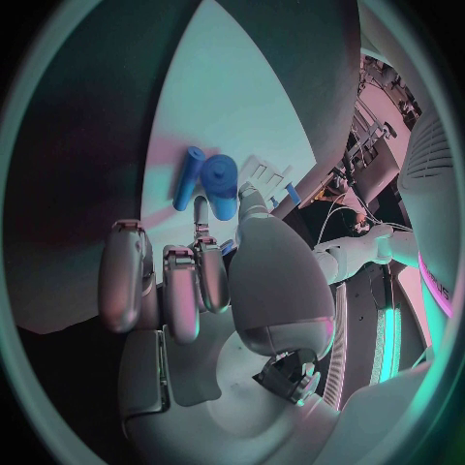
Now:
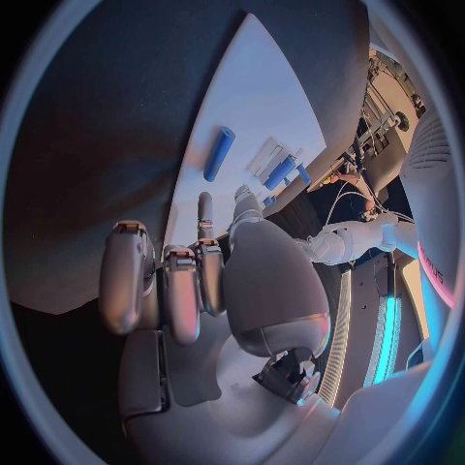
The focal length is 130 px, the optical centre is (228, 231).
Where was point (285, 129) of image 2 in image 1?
[269, 145]
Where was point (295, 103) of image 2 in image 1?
[280, 113]
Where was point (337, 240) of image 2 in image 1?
[330, 260]
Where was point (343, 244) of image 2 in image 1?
[336, 263]
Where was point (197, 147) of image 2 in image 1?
[160, 172]
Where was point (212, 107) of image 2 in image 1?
[172, 121]
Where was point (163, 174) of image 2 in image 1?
[125, 204]
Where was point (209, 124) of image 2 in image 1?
[171, 143]
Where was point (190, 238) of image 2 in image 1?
hidden
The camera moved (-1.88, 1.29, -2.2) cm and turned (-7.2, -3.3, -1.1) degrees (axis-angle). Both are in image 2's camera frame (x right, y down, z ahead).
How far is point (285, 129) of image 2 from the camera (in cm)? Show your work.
Same point in image 1: (269, 145)
Lens distortion: too large to triangulate
Depth by eye ≈ 14.9 cm
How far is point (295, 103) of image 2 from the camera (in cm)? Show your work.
Same point in image 1: (280, 113)
Lens distortion: too large to triangulate
Depth by eye ≈ 11.4 cm
